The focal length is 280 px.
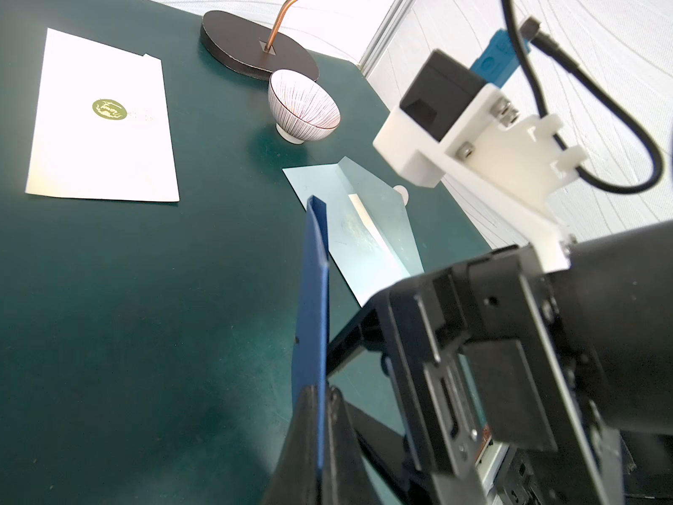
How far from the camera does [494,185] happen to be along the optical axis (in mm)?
110

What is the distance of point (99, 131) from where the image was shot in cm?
26.6

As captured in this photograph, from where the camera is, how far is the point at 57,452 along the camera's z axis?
16.0 centimetres

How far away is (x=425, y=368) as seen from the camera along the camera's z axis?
10.5cm

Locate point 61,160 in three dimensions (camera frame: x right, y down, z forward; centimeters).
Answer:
(-24.2, -7.5, 23.4)

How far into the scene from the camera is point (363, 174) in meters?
0.426

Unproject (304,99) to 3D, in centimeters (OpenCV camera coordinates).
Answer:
(-5.0, -22.1, 42.8)

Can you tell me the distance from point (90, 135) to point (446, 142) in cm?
32.4

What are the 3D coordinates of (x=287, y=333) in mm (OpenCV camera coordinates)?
(-47, 72, 270)

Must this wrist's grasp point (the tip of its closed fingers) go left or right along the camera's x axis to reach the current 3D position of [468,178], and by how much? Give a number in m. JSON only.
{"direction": "right", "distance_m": 0.055}

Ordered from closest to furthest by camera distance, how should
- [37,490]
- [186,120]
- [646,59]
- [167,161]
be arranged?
[37,490] → [167,161] → [186,120] → [646,59]

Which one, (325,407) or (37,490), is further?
(37,490)

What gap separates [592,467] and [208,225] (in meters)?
0.293

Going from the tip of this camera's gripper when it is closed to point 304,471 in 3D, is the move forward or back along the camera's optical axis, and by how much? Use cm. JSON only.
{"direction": "back", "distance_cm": 3.4}

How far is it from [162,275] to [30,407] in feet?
0.347

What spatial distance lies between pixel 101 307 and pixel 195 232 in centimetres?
9.6

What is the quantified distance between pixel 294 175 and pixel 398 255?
0.593 feet

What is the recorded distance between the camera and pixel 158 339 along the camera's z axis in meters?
0.212

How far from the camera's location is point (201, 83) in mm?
379

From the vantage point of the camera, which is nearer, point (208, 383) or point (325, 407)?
point (325, 407)

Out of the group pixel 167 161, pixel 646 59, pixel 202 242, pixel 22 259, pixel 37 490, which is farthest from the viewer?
pixel 646 59

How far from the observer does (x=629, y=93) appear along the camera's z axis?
0.458 meters

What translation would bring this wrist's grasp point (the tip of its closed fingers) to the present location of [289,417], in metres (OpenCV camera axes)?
(-0.035, 0.080, 0.140)

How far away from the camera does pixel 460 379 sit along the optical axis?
4.38 inches

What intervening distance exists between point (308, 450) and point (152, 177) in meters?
0.294

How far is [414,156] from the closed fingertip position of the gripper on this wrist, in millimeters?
96
